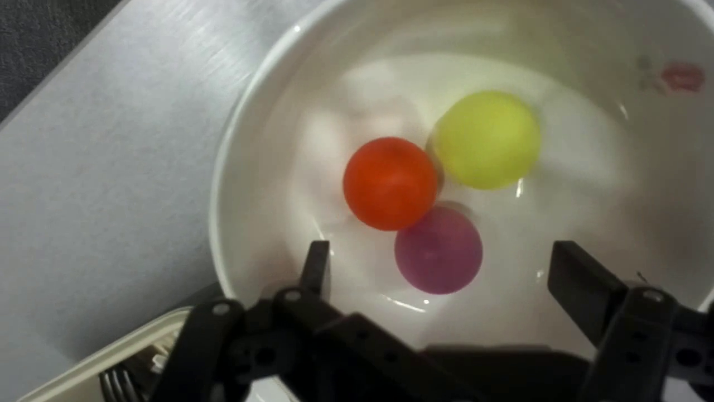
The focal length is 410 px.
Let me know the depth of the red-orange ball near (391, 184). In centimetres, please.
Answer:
16.0 centimeters
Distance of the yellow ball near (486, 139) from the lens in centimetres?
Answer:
15.8 centimeters
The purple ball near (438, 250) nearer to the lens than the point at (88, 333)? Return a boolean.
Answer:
true
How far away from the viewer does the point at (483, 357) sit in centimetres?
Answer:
9.4 centimeters
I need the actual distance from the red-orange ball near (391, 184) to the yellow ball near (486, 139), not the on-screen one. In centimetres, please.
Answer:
4.0 centimeters
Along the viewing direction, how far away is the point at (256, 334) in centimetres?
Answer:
11.1 centimeters
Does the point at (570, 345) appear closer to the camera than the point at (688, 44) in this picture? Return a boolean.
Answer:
false
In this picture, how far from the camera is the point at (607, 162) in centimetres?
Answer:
17.9 centimeters
